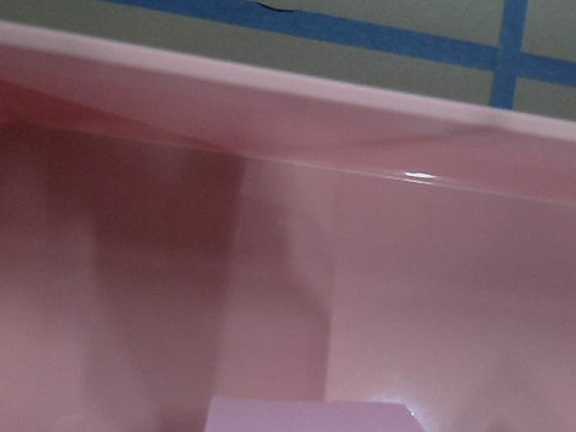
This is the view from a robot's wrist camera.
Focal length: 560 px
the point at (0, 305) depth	207 millimetres.
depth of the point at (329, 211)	222 millimetres.
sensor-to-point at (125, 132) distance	209 millimetres.
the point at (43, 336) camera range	209 millimetres.
